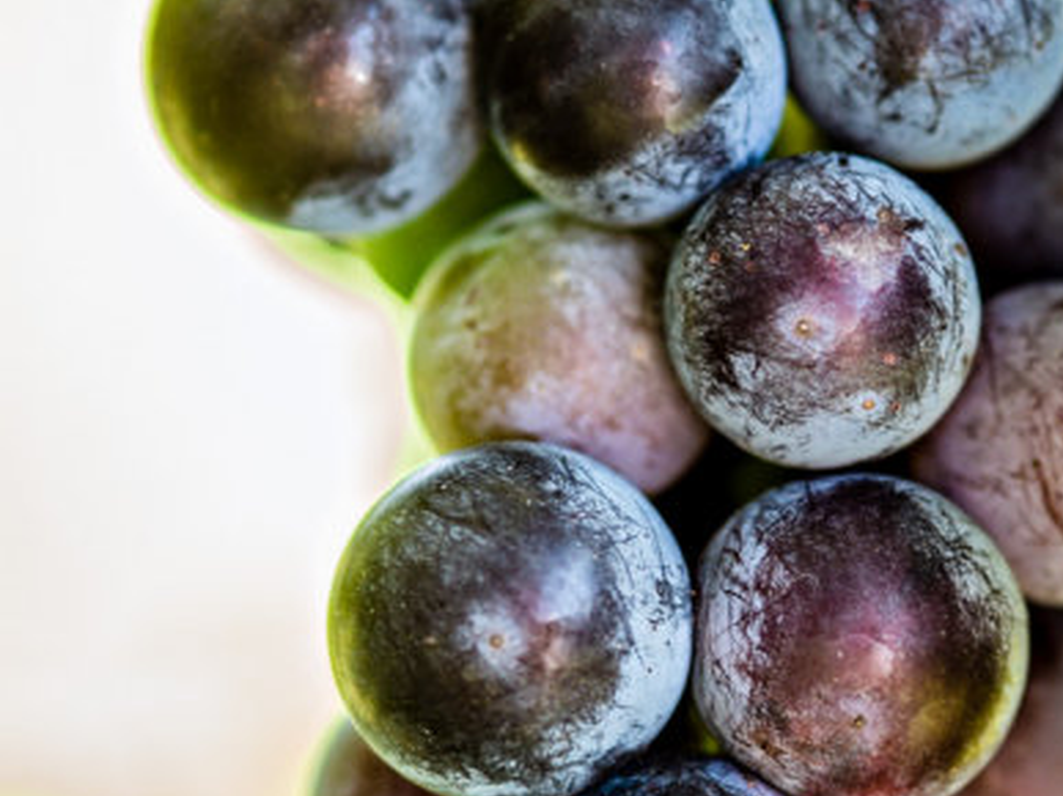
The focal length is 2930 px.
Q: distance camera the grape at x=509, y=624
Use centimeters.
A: Approximately 12.5 centimetres.
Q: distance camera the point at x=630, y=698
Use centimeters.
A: Approximately 12.8 centimetres.
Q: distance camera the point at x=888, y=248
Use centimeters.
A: Approximately 13.1 centimetres.
